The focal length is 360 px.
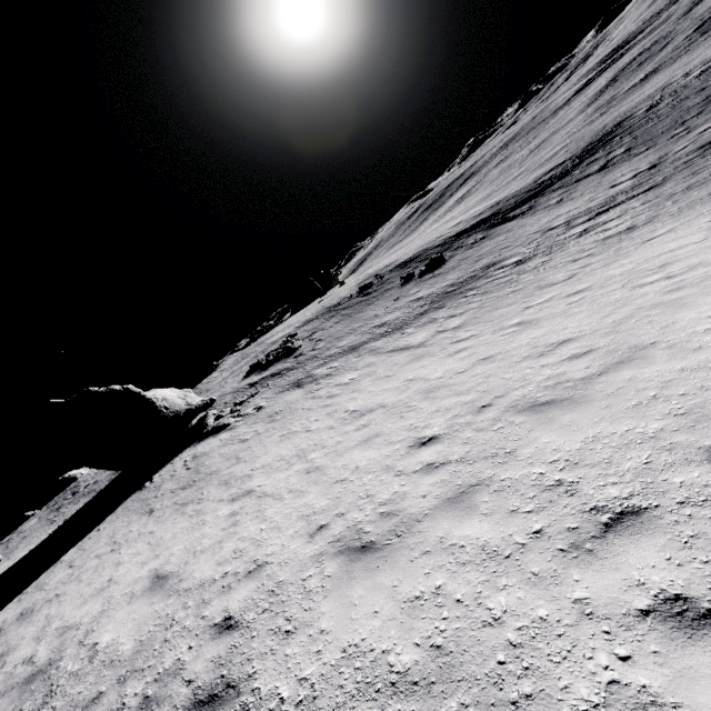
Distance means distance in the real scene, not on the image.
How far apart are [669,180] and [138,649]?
2640 cm

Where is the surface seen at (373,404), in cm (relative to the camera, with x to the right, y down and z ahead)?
(62, 166, 1196)

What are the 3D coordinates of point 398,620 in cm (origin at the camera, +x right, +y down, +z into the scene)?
(49, 305, 409)

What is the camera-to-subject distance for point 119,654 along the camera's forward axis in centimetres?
637

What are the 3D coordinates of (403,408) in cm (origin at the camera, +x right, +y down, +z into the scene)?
(140, 153, 1030)

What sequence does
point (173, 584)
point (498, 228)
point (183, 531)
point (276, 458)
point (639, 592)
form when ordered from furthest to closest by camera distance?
point (498, 228), point (276, 458), point (183, 531), point (173, 584), point (639, 592)

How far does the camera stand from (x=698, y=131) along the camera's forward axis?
2056cm

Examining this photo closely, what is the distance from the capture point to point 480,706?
9.64 ft

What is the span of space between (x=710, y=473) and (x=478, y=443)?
328 cm

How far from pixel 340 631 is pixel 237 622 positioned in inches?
84.7

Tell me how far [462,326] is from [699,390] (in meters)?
10.9

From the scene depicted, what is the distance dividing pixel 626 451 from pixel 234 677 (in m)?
5.85

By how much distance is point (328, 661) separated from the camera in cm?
409

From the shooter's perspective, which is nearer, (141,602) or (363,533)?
(363,533)

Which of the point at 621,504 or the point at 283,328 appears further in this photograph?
the point at 283,328

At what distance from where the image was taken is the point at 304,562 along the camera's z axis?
19.8 ft

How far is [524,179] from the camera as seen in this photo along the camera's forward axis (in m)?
40.1

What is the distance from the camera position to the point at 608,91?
159 ft

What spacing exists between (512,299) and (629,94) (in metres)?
40.9

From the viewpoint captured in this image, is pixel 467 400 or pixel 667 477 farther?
pixel 467 400

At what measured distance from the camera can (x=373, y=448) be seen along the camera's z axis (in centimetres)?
879

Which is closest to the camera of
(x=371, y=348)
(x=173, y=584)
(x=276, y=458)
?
(x=173, y=584)

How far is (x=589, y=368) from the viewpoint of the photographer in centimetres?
707
